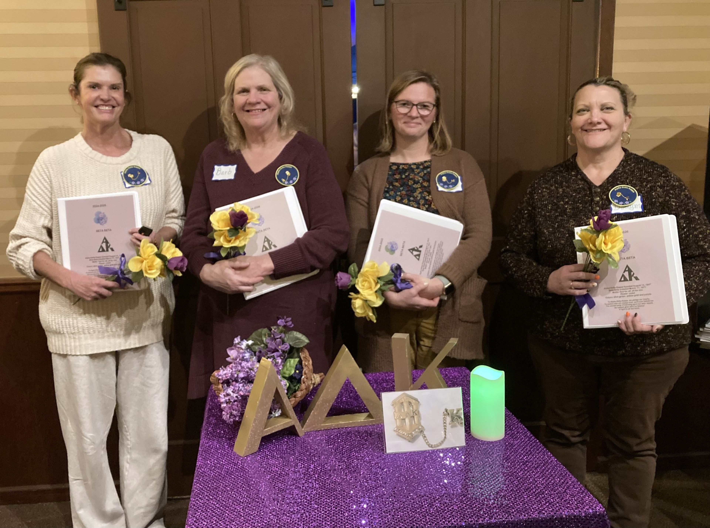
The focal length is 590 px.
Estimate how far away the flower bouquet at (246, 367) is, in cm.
162.2
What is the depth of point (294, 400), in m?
1.673
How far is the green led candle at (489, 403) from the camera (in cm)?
152.9
